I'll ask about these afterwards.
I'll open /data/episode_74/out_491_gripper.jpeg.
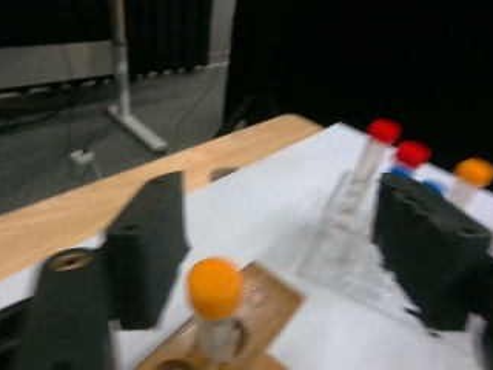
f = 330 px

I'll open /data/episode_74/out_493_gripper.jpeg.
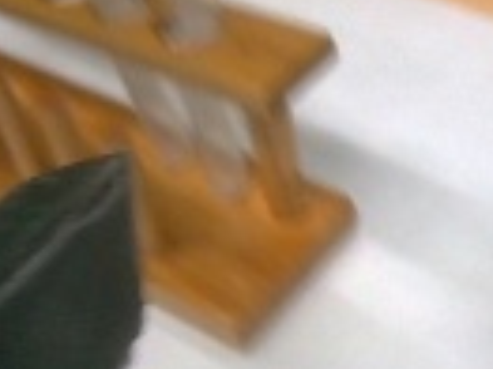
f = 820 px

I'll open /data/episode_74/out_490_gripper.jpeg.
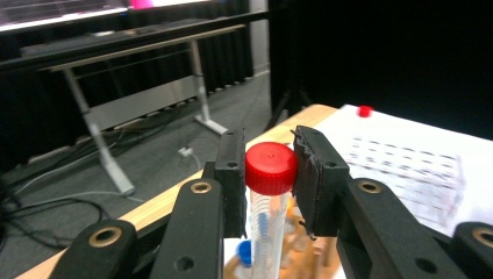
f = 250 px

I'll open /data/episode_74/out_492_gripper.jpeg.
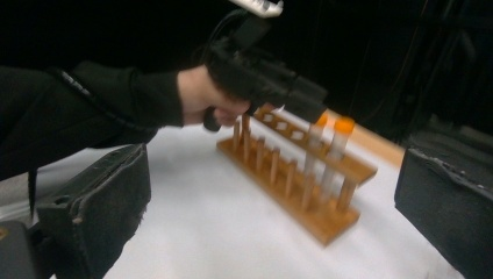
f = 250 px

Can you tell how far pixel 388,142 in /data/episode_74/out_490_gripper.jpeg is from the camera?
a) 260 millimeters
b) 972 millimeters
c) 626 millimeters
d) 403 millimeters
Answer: d)
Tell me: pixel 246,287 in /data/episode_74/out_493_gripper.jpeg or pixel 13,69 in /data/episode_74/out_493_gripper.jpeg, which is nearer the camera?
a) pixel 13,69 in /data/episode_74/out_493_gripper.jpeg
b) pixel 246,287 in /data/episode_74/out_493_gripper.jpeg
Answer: b)
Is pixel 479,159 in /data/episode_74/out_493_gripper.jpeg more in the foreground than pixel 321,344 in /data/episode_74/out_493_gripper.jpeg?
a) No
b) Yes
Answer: a)
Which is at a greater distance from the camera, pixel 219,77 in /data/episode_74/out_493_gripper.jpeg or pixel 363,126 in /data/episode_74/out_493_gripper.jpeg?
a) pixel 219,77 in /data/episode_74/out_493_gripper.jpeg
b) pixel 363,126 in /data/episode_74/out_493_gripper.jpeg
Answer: b)
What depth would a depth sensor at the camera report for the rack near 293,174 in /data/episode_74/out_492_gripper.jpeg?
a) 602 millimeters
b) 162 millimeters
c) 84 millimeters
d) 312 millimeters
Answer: d)
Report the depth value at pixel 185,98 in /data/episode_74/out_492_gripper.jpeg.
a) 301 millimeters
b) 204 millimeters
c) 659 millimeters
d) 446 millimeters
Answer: a)
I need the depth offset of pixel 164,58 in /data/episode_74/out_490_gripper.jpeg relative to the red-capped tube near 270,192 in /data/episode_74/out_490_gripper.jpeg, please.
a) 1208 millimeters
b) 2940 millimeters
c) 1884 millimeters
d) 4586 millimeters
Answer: c)
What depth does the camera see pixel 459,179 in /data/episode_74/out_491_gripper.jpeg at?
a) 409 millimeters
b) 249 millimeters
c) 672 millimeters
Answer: b)
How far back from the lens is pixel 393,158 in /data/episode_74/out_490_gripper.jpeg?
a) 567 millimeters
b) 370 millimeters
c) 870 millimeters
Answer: b)
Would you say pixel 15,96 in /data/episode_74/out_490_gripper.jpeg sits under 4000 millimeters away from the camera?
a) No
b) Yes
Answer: b)
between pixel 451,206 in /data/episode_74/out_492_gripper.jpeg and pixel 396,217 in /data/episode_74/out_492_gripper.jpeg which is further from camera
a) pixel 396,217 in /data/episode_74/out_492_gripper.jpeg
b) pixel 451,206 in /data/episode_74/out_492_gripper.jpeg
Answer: a)
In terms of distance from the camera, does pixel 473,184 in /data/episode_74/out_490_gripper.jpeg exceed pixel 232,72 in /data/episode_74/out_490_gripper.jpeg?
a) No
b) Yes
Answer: a)
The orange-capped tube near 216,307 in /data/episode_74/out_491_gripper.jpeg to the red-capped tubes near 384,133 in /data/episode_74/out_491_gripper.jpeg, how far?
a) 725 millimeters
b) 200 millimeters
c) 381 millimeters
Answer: b)
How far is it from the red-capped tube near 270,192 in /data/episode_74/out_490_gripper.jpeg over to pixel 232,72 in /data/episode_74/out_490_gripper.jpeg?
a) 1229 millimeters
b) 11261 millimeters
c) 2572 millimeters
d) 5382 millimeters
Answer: c)
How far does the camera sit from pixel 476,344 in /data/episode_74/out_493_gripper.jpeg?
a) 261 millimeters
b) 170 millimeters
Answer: a)
